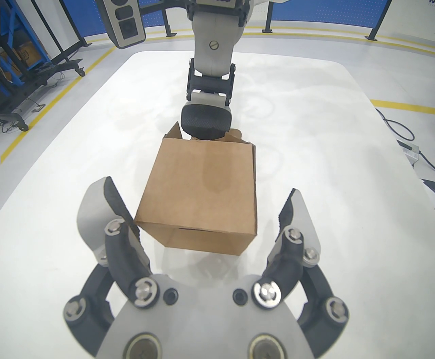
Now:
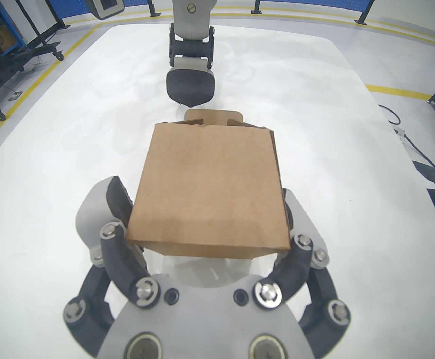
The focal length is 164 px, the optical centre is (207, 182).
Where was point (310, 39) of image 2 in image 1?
[322, 65]
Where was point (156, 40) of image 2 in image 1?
[178, 67]
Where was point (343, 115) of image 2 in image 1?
[355, 141]
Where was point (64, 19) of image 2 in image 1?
[85, 37]
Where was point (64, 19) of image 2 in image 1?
[86, 38]
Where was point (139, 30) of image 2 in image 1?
[163, 57]
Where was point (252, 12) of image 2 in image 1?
[263, 31]
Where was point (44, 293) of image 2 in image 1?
hidden
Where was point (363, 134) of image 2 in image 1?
[375, 159]
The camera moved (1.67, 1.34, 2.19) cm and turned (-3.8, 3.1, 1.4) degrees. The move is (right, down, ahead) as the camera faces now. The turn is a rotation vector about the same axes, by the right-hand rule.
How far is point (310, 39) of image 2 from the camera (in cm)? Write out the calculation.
Match in image 1: (322, 65)
Lens distortion: too large to triangulate
Depth by eye ~ 38.6 cm
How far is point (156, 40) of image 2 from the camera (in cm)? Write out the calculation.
Match in image 1: (178, 67)
Lens distortion: too large to triangulate
Depth by eye ~ 36.2 cm
